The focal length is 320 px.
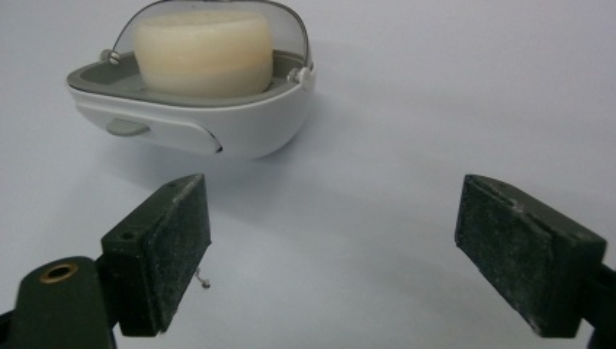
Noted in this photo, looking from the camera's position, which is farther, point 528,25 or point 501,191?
point 528,25

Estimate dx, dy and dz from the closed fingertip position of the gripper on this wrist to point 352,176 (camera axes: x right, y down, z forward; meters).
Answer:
(0.015, -0.005, 0.055)

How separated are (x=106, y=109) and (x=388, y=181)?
0.455ft

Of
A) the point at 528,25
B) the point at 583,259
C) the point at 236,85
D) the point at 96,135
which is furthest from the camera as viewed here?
the point at 96,135

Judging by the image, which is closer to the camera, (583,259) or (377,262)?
(583,259)

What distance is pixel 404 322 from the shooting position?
0.131m

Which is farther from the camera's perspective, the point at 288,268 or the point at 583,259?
the point at 288,268

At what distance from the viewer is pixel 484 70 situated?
0.588 ft

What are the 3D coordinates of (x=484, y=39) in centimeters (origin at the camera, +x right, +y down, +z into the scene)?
(10.7, -8.1, 18.9)

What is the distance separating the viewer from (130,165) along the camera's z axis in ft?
0.685

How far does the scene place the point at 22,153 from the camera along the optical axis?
9.40 inches

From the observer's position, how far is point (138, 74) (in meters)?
0.191

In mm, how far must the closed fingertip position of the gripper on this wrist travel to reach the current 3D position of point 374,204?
52

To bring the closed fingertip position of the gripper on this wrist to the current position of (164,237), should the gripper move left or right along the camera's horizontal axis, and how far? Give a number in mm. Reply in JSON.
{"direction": "left", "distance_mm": 41}

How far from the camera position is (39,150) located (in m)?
0.236

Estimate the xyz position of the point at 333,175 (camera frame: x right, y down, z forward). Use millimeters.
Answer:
(14, 1, 171)

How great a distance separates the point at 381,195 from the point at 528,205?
0.087 meters

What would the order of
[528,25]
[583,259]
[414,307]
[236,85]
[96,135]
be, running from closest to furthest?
[583,259]
[414,307]
[236,85]
[528,25]
[96,135]

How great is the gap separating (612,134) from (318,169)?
140 mm

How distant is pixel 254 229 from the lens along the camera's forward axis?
0.546 ft

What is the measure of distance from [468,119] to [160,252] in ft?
0.527

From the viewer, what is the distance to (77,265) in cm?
6.3

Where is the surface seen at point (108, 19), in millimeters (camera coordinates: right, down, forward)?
(-192, -149, 302)

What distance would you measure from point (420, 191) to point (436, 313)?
2.19 inches

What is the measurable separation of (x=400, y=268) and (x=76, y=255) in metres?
0.183

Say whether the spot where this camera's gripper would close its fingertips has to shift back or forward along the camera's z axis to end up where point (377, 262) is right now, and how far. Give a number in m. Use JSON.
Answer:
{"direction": "forward", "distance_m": 0.033}

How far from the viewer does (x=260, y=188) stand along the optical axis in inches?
6.99
